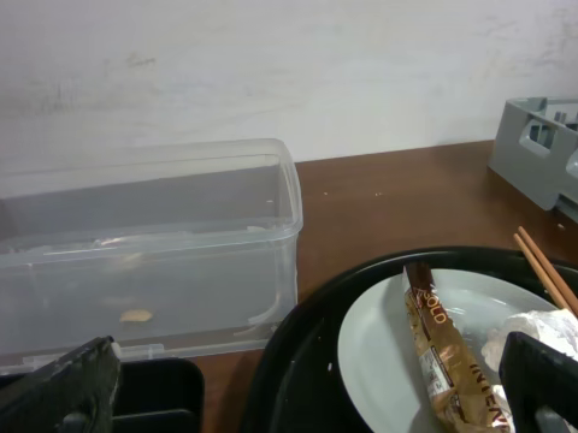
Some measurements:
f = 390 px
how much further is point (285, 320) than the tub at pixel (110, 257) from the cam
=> ~2in.
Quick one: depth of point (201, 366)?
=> ~12in.
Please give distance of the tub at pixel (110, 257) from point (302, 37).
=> ~17in.
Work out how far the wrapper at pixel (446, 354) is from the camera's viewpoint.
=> ~10in.
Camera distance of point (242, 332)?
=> ~12in.
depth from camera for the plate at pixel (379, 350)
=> ~12in.
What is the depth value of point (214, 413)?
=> ~11in.
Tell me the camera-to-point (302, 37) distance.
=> ~22in.
